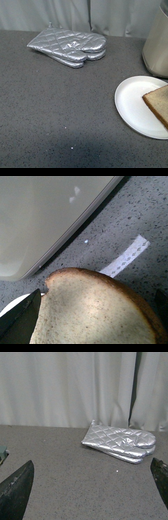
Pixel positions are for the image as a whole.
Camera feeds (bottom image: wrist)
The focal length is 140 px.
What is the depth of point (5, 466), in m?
0.45
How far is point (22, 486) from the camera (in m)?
0.08
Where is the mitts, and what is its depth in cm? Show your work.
Location: (122, 442)
Endpoints: (86, 435), (154, 450)
Size in the image = √((154 − 86)² + (450 − 435)²) = 70 px
Real size ≈ 25.5 cm
Distance from the camera = focal length × real size ÷ size in the image = 140 × 25.5 ÷ 70 = 51.0 cm
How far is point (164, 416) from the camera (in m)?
0.62
